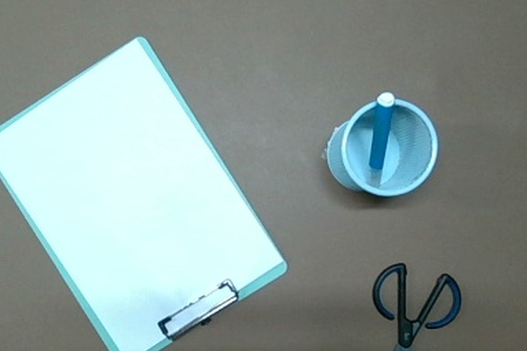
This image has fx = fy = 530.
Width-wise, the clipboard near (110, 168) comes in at 9 in.
